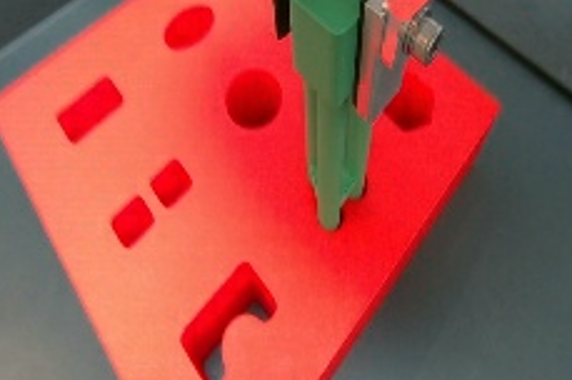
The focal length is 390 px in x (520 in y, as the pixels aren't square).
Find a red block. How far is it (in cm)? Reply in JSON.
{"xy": [186, 226], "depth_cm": 20.5}
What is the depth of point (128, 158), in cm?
22.2
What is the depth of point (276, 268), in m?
0.195
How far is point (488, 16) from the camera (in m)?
0.323
